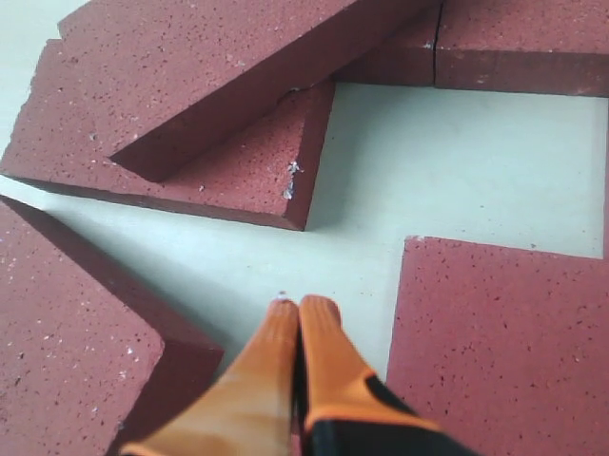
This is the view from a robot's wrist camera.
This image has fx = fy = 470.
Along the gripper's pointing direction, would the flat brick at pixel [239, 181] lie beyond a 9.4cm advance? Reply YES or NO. YES
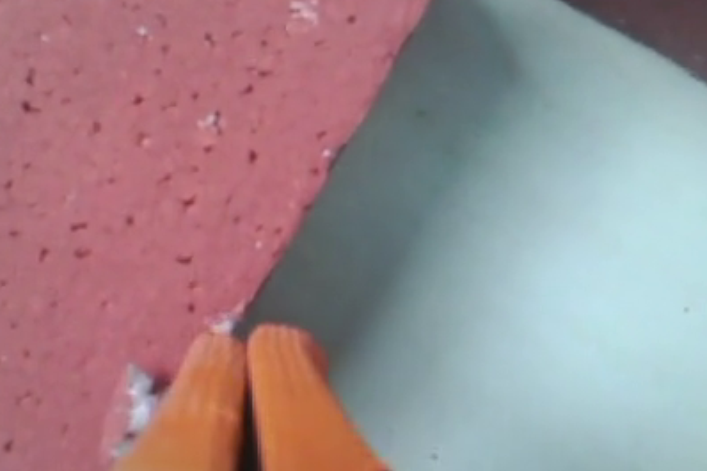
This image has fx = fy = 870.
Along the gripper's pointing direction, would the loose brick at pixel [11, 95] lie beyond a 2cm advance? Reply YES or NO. YES
